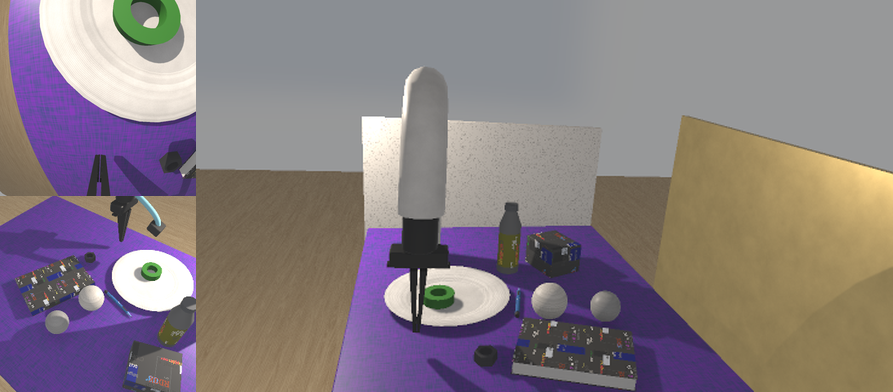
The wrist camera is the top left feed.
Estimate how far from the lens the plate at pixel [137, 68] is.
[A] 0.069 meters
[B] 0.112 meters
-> B
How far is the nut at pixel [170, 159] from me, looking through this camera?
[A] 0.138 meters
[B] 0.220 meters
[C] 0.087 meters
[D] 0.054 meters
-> A
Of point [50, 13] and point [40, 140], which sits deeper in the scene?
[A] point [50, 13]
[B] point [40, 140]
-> B
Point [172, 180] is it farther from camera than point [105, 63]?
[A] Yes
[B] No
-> A
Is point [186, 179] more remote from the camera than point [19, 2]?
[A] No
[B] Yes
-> B
